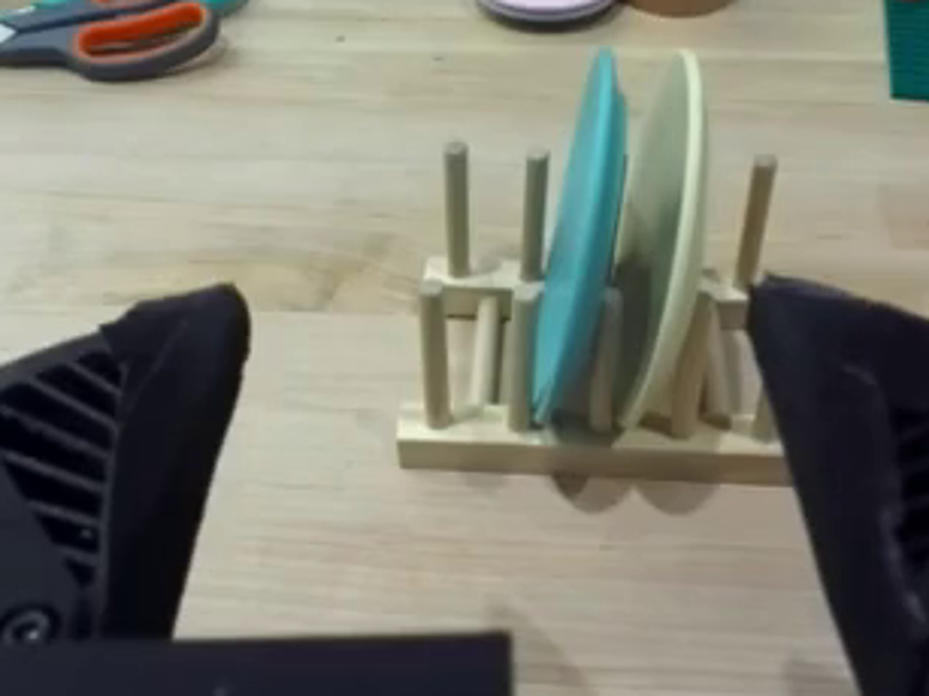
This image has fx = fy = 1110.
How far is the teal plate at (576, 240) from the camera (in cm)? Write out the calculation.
Real size ≈ 10.1 cm
Edges: (550, 424), (616, 66)
Apparent size = √((616 − 550)² + (424 − 66)²) = 364 px
Depth = focal length × real size / apparent size = 1110 × 10.1 / 364 = 30.8 cm
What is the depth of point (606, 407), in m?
0.34
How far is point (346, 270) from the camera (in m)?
0.42
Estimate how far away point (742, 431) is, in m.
0.34
